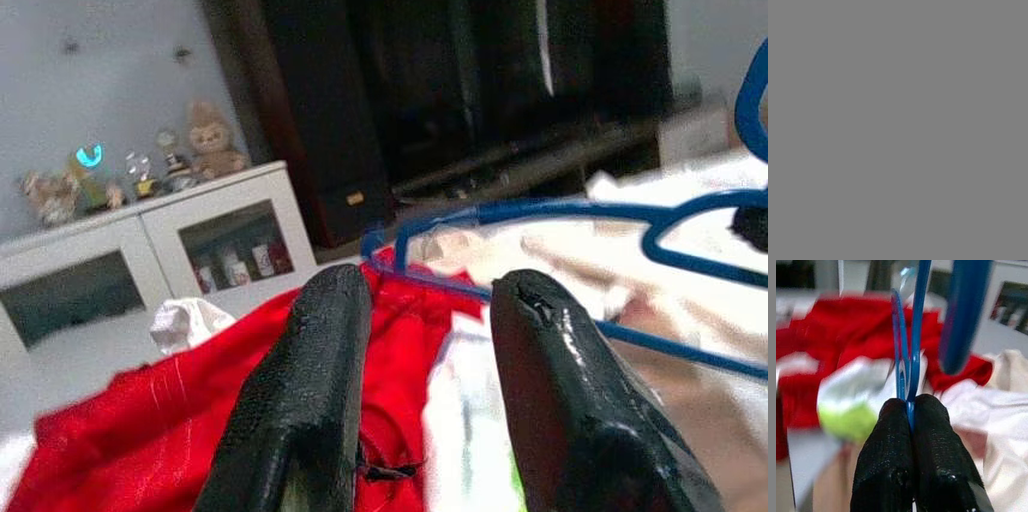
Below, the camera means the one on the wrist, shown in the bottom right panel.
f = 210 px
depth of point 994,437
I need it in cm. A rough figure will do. Around 24 cm.
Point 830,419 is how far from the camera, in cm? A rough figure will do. 24 cm or so.
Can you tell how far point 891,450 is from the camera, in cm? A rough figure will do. 6 cm from the camera.
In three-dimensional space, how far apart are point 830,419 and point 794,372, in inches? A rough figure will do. Close to 4 in.
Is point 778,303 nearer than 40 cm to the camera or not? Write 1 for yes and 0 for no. 0
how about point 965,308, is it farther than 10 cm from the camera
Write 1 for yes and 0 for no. 0
